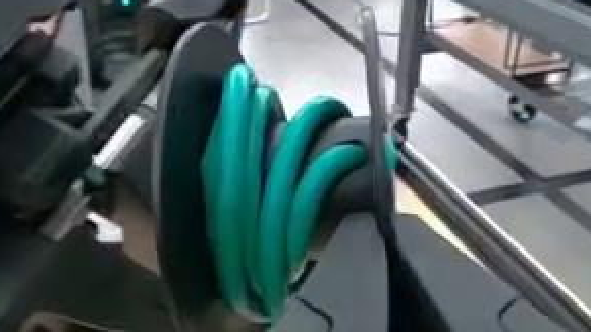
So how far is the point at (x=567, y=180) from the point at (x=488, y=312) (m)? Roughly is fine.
2.19 m

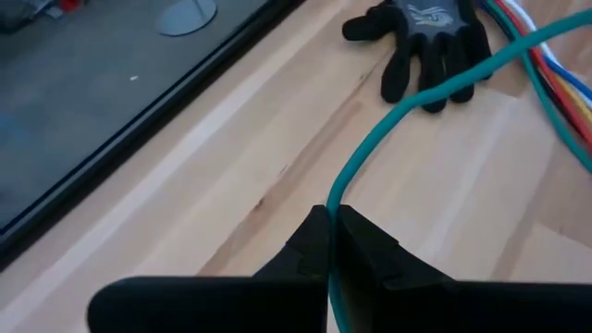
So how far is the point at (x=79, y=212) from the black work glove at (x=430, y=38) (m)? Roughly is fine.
0.37 m

